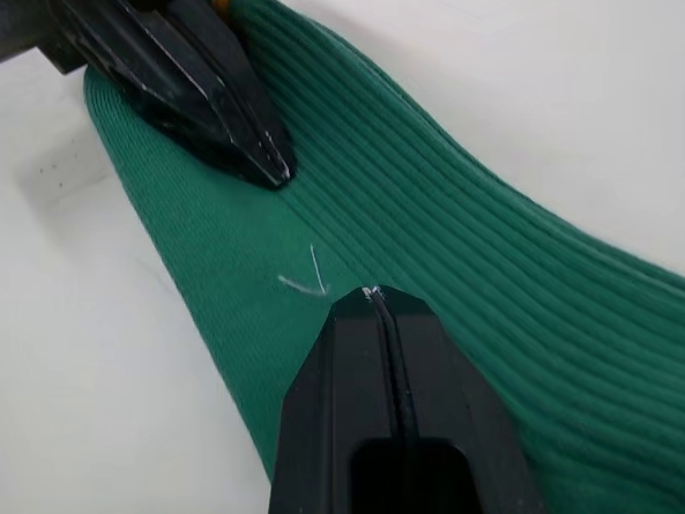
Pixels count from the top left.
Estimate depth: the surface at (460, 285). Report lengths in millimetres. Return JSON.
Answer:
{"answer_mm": 100}
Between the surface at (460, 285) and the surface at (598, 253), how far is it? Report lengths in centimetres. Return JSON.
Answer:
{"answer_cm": 3}
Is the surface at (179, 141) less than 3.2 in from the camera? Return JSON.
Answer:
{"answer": false}
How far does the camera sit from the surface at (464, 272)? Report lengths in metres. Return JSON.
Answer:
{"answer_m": 0.10}
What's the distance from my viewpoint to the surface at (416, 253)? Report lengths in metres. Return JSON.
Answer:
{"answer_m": 0.11}
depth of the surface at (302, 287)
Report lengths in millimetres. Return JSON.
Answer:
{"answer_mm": 108}
